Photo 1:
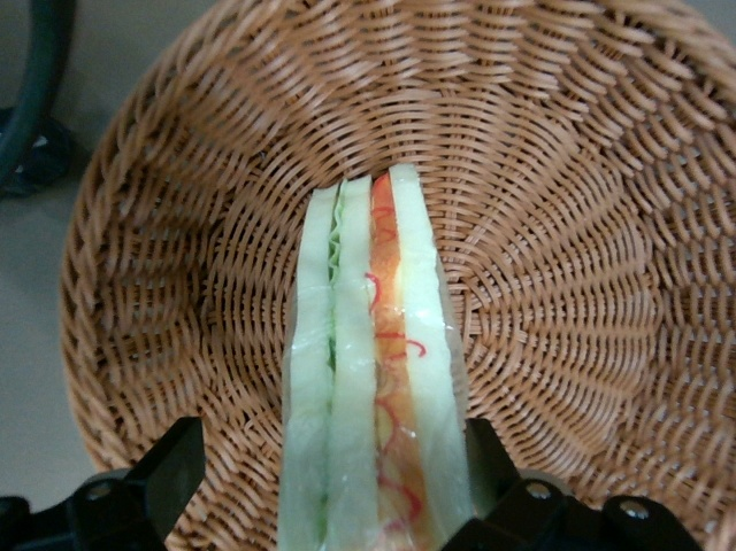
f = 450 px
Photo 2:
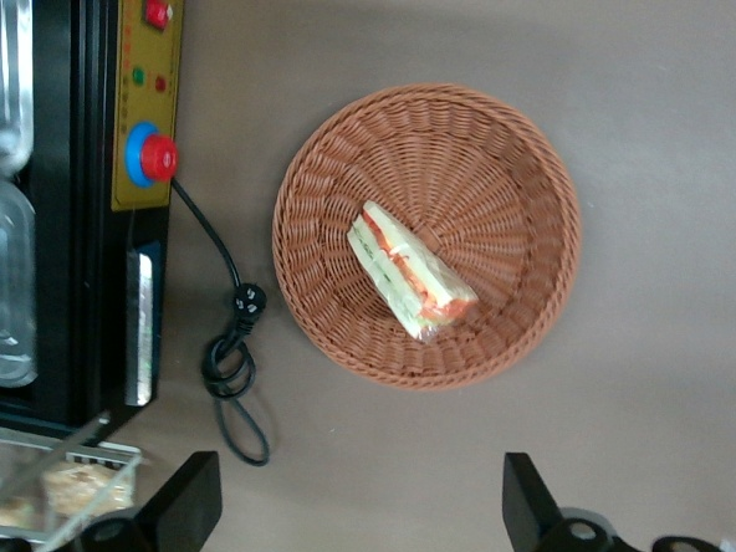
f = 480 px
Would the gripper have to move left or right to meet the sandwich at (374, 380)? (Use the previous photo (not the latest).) It's right for the sandwich at (374, 380).
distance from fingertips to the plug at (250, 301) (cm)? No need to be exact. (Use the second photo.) Close to 38 centimeters.
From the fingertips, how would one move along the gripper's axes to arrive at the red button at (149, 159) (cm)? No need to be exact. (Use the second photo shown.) Move the gripper 21 centimeters left, 14 centimeters up and 29 centimeters forward.
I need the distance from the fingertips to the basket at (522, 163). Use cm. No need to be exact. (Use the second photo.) Estimated at 37 centimeters.
